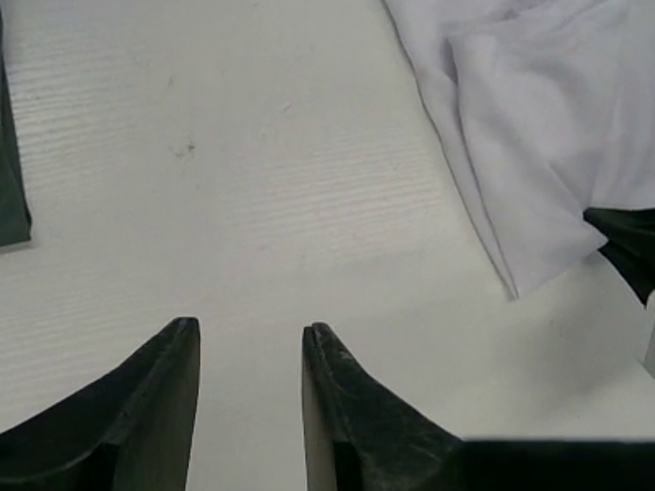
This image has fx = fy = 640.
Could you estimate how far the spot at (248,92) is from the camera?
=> It's 35.2 centimeters away.
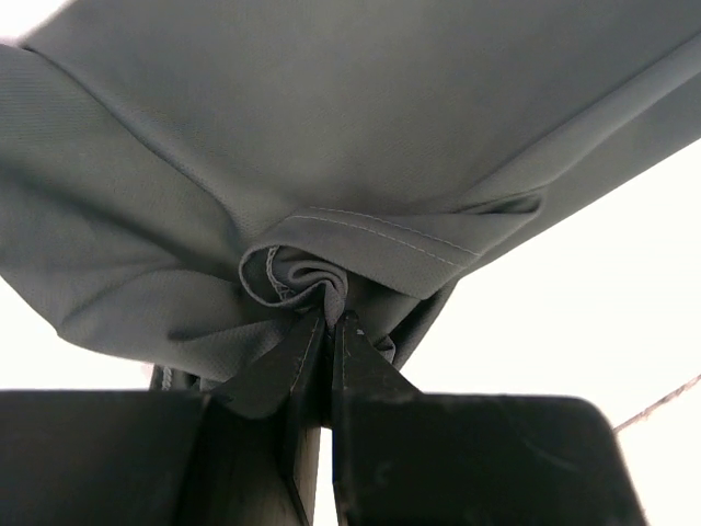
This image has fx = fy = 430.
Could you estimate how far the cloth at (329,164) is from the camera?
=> It's 17.0 centimeters away.
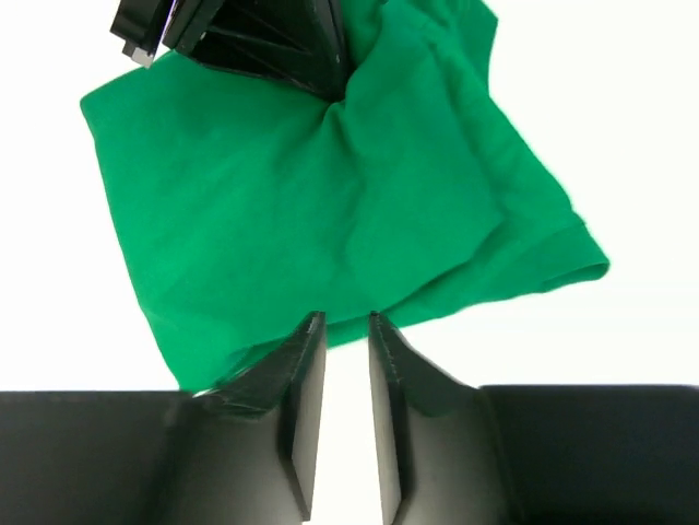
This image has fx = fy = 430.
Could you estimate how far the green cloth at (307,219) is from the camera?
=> It's 21.0 centimeters away.
